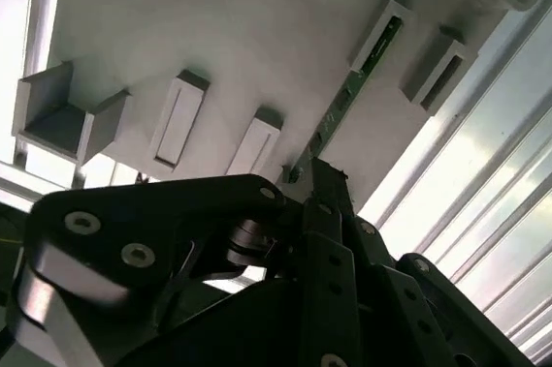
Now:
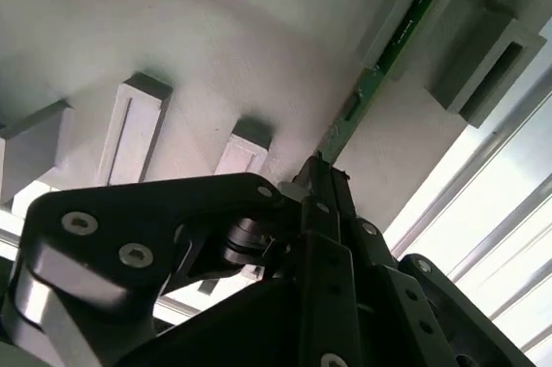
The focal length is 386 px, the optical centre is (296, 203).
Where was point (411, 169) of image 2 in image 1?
[389, 148]
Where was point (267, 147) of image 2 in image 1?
[279, 128]
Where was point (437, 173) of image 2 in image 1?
[409, 152]
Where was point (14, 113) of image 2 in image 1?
[87, 99]
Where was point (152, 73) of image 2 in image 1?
[196, 70]
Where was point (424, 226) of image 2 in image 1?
[400, 195]
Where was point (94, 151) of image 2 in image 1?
[146, 130]
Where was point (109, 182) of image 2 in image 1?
[157, 153]
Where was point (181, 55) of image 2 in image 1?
[218, 58]
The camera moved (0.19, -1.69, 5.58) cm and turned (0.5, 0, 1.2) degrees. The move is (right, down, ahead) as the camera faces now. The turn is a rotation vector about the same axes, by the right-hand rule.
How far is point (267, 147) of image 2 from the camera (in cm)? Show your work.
In image 1: (279, 128)
Lens distortion: small
Corrected for the turn = (279, 128) rotated by (-0.5, 0, -1.2) degrees = (277, 132)
Shift in y = 132 - 147 = -15 px
Pixels from centre = 132 - 203 = -71 px
Depth = (focal length · move down - pixels from centre · move ahead) / shift = (386 · (-1.69) - (-71) · 5.58) / (-15) = (-652.34 - (-396.18)) / (-15) = -256.16 / (-15) = 17.1 cm
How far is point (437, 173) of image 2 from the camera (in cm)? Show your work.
In image 1: (409, 152)
Lens distortion: small
Corrected for the turn = (409, 152) rotated by (-0.5, 0, -1.2) degrees = (408, 153)
Shift in x = 408 - 437 = -29 px
Pixels from centre = 408 - 296 = 112 px
Depth = (focal length · move right - pixels from centre · move ahead) / shift = (386 · 0.19 - 112 · 5.58) / (-29) = (73.34 - 624.96) / (-29) = -551.62 / (-29) = 19.0 cm
